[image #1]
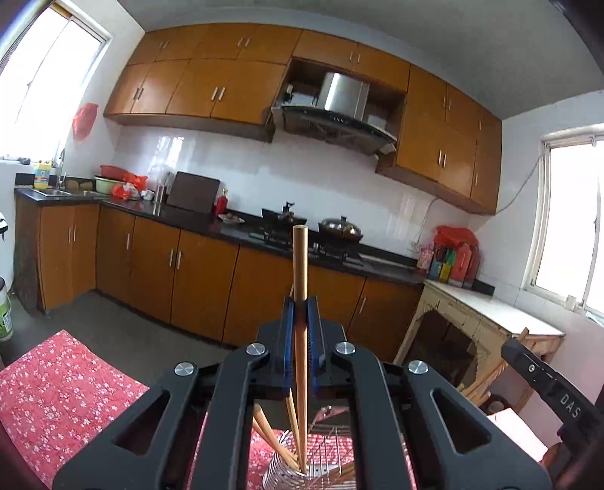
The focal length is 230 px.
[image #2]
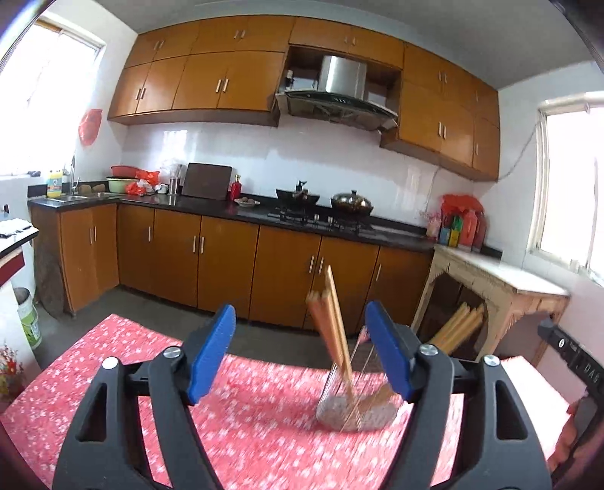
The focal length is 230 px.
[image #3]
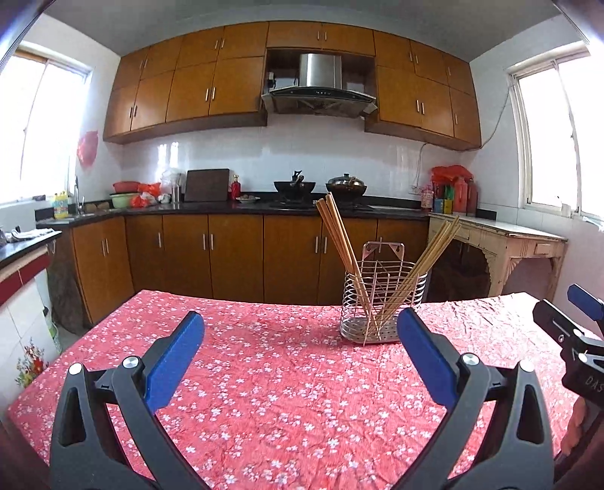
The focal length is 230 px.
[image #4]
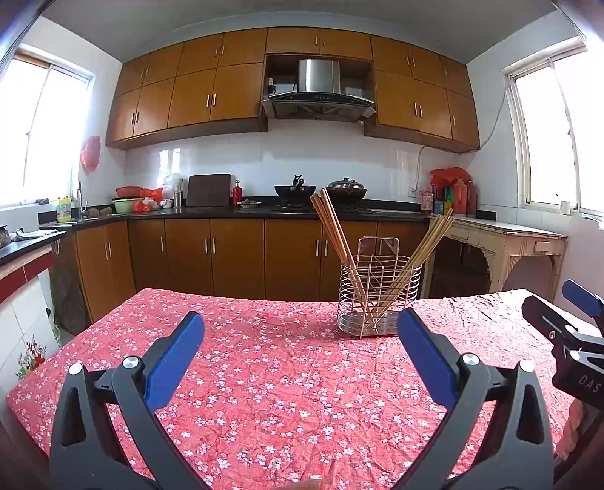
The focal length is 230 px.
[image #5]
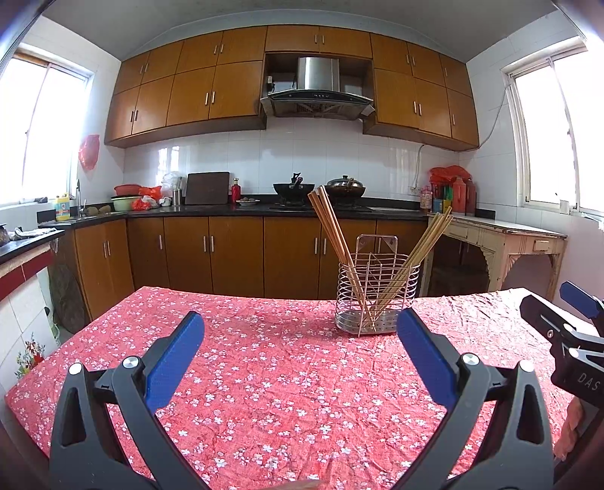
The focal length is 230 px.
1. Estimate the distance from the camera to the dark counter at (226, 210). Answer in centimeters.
147 centimetres
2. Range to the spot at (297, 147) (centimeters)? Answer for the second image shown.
179 centimetres
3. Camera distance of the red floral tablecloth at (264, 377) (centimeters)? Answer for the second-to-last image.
28 centimetres
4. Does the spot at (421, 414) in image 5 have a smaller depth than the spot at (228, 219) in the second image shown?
yes
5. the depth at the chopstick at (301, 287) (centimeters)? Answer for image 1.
11 centimetres
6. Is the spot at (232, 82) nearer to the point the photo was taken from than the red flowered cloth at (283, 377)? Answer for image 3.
no
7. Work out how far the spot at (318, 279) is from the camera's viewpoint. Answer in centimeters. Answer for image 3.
157 centimetres
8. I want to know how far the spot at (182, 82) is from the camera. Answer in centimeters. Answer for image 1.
127 centimetres
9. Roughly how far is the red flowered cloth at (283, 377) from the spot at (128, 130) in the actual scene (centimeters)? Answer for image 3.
225 centimetres
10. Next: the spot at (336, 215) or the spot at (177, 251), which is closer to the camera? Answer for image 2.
the spot at (177, 251)
